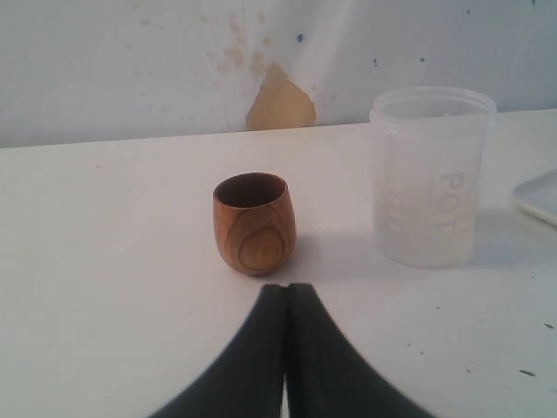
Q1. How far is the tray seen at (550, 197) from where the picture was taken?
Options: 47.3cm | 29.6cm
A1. 47.3cm

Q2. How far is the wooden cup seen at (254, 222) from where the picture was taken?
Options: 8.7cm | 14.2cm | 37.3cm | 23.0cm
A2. 37.3cm

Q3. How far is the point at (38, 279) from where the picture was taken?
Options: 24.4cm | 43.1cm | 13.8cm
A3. 43.1cm

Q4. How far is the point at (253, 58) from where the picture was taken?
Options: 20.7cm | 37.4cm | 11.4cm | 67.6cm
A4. 67.6cm

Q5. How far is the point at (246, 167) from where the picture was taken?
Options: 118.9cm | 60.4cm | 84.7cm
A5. 60.4cm

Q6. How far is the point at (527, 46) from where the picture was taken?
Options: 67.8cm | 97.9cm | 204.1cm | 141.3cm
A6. 67.8cm

